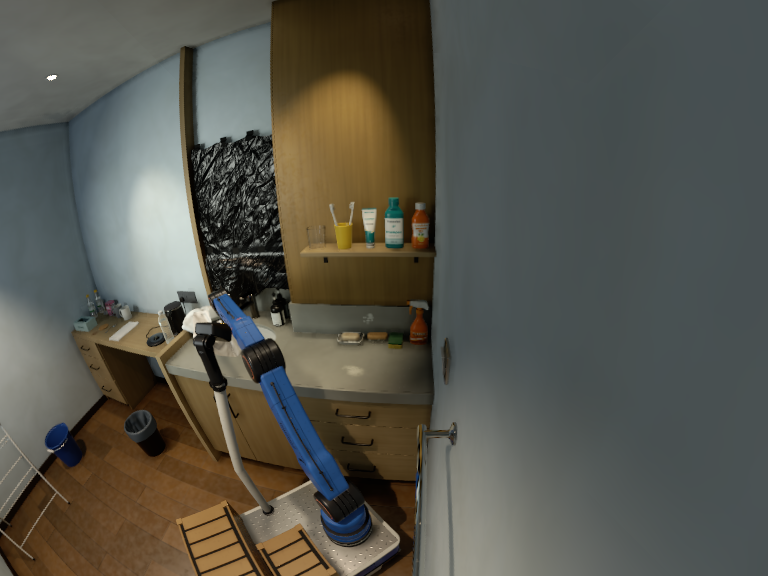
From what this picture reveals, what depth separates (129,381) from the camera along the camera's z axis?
6.054 feet

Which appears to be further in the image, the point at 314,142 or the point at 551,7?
the point at 314,142

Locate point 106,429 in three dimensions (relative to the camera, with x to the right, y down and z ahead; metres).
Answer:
(-2.325, 1.185, 1.563)

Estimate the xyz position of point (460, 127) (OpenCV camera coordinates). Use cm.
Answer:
(14.5, -30.3, 50.4)

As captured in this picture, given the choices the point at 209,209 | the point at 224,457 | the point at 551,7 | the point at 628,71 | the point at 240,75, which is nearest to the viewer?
the point at 628,71

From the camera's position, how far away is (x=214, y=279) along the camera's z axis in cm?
163.9

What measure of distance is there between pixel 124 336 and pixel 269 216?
4.667ft

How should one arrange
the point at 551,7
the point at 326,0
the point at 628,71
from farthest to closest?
1. the point at 326,0
2. the point at 551,7
3. the point at 628,71

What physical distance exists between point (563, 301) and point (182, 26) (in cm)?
180.5

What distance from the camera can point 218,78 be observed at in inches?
47.21

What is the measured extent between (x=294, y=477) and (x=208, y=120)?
2.136 meters

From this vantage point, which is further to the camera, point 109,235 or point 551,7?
point 109,235

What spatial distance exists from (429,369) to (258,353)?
0.706 m

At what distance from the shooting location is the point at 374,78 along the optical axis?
3.325 ft

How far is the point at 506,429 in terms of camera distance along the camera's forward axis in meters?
0.242

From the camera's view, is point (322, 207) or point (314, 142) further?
point (322, 207)

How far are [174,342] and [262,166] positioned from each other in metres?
1.031

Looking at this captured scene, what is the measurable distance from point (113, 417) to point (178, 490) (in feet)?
3.744

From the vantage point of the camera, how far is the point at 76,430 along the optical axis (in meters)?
1.412

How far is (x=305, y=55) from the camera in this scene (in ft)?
3.220

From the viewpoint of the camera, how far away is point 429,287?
4.490 feet

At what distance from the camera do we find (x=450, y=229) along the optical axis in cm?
72.5

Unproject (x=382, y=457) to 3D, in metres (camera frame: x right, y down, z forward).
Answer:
(-0.007, 0.843, 1.342)
